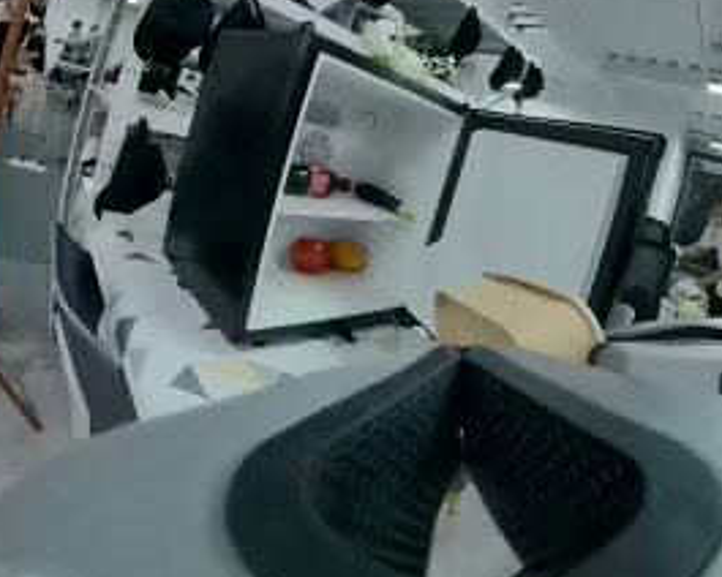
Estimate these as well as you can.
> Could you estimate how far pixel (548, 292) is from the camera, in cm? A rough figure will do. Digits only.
24
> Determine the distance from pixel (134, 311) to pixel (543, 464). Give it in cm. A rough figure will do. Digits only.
74
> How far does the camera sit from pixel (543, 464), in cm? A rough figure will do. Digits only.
8
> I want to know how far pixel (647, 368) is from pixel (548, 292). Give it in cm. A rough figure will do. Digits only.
8
